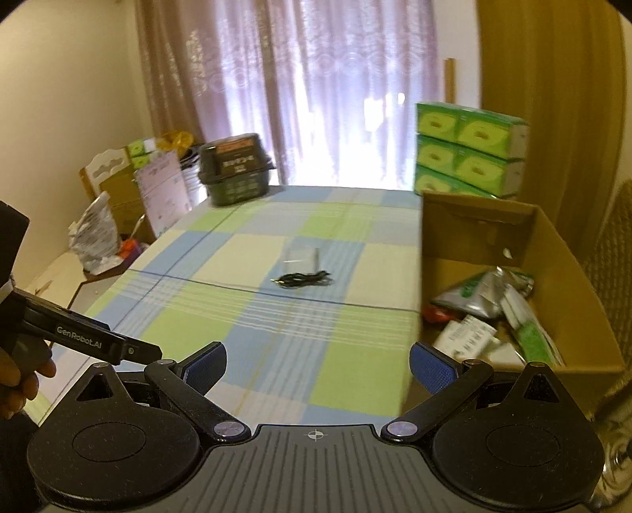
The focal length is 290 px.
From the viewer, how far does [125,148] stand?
1.343 metres

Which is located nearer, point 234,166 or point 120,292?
point 120,292

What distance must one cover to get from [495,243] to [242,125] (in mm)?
1557

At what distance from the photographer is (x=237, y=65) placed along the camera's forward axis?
4.324 ft

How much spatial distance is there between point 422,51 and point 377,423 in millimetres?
1559

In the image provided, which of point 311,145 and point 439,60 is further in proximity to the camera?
point 311,145

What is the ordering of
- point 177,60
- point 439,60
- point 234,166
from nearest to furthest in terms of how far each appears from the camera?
point 234,166 < point 439,60 < point 177,60

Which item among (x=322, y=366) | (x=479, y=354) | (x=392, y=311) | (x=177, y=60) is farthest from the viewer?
(x=177, y=60)

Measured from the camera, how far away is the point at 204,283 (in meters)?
0.514

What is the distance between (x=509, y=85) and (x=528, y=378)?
2.563ft

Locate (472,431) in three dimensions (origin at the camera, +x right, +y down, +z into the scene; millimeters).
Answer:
(35, 35, 52)

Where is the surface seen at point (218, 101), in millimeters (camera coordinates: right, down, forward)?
(-579, -1035, 1494)

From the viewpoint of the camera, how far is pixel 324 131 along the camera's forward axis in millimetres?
1533

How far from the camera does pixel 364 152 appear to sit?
1546 millimetres

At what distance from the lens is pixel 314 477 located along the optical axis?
4.4 centimetres

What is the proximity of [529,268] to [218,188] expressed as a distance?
0.737 metres

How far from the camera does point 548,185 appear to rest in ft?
2.017

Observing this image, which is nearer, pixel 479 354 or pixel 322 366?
pixel 479 354

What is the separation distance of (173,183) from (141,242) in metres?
0.375

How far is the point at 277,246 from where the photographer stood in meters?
0.590

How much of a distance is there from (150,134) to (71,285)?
4.212ft

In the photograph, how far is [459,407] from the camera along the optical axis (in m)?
0.064

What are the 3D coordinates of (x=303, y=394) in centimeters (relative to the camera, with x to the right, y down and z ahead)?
(-1.3, 14.1, 32.2)
